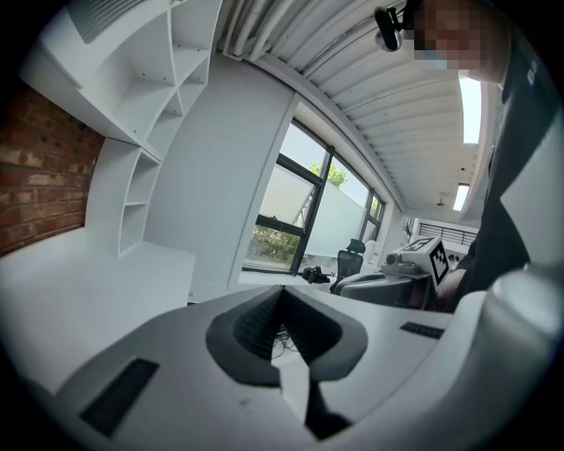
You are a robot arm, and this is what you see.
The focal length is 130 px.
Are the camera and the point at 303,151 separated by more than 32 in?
yes

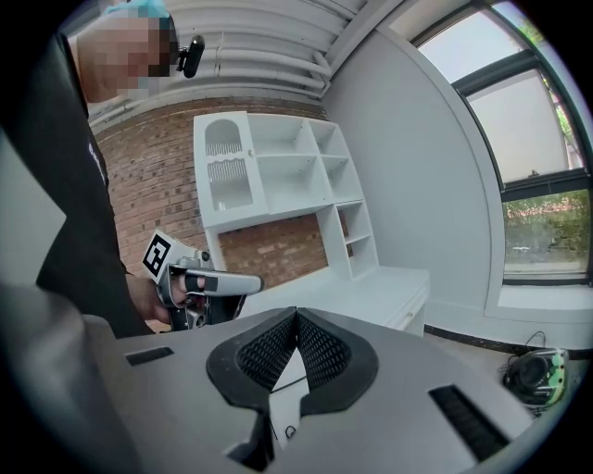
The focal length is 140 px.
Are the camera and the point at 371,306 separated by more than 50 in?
no

